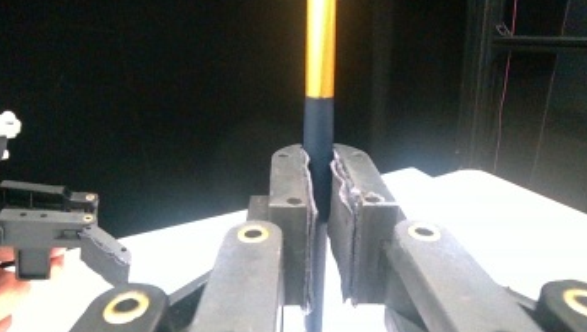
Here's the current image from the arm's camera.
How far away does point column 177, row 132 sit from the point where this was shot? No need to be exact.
Around 103 centimetres.
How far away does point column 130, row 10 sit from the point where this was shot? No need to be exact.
Around 89 centimetres.
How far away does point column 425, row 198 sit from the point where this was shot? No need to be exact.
Around 41 centimetres.
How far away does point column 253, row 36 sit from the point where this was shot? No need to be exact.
Around 102 centimetres.
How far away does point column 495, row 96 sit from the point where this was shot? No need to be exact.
Around 125 centimetres.
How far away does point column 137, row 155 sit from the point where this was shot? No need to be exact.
Around 102 centimetres.
